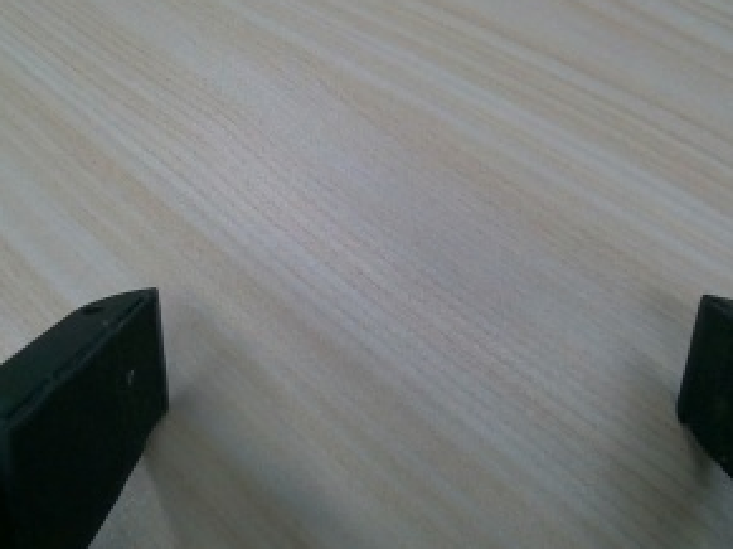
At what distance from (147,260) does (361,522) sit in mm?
65

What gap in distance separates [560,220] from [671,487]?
0.178 ft

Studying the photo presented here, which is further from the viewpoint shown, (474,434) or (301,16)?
(301,16)

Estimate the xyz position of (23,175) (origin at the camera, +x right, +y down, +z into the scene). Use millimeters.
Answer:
(-76, -22, 121)

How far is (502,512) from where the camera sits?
90 mm

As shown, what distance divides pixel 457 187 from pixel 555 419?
2.04 inches

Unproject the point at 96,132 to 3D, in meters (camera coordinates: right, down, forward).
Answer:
(-0.063, -0.033, 0.127)

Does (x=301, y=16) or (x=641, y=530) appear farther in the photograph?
(x=301, y=16)

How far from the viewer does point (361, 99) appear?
0.131 meters

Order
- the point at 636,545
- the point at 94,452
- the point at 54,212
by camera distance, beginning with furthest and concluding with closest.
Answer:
1. the point at 54,212
2. the point at 636,545
3. the point at 94,452

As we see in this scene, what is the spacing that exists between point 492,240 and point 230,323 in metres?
0.055

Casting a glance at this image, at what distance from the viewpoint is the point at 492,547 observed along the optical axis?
0.088 meters

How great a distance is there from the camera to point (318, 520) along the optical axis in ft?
0.295

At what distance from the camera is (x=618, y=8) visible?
0.480 feet

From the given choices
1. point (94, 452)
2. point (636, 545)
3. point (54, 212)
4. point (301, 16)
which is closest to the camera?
point (94, 452)

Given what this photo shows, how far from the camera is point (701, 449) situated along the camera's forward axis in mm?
95

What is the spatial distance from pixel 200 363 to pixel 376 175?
5.4cm

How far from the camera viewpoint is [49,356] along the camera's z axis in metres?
0.059

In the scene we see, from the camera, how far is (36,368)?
0.057 m

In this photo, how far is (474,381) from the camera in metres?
0.100

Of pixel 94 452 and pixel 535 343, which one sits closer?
pixel 94 452

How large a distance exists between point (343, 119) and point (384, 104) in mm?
11

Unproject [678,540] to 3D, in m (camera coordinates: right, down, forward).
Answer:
(0.051, 0.043, 0.089)
